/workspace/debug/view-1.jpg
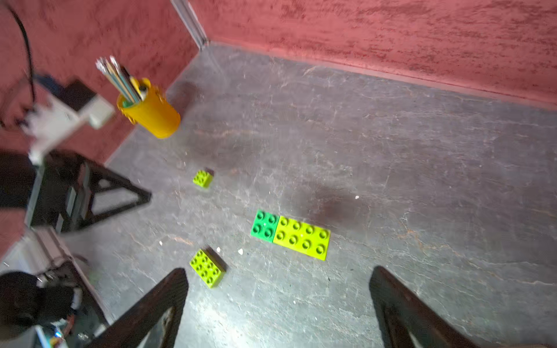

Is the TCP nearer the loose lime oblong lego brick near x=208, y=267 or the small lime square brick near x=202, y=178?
loose lime oblong lego brick
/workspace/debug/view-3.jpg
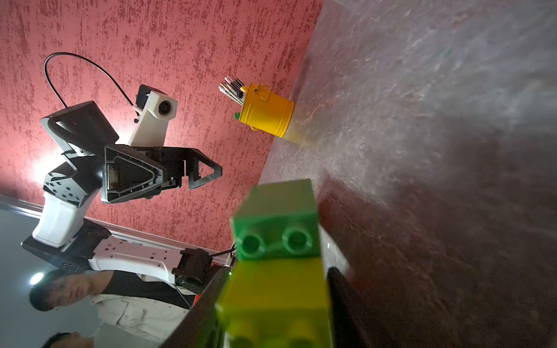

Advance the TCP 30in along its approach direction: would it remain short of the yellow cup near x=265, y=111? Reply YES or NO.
NO
